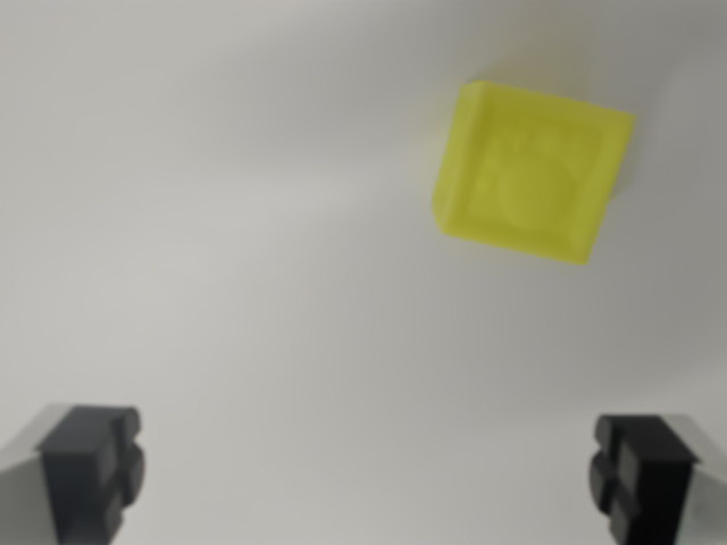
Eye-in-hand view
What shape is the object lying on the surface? It is shaped like a cube.
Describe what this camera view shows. A yellow block with a paw-like raised design on its face sits on a plain pale surface, toward the upper right. Two dark gripper fingertips are visible in the lower left and lower right corners. The rest of the surface is empty, with soft shadows across it.
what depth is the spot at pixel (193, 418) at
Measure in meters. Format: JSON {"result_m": 0.286}
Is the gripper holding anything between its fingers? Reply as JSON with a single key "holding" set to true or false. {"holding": false}
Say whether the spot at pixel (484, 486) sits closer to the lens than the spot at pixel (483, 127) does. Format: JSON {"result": false}
